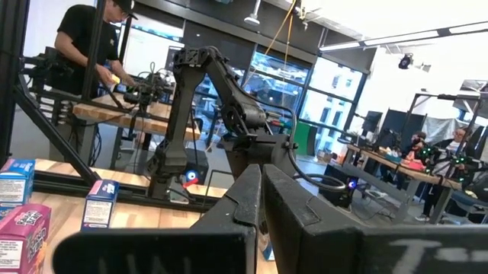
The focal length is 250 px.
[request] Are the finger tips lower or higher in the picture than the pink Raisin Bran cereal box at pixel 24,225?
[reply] Higher.
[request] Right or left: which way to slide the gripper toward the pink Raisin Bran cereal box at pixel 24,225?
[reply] Left.
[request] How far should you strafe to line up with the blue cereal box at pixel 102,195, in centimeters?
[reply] 25.6 cm left.
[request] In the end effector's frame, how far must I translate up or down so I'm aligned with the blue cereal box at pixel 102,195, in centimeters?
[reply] 19.3 cm down.
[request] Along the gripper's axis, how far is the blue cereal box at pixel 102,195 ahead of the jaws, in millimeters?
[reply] 270 mm.
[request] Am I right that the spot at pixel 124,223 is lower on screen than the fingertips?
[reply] Yes.
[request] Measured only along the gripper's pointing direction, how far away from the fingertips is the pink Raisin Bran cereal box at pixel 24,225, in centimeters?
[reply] 15.4 cm.
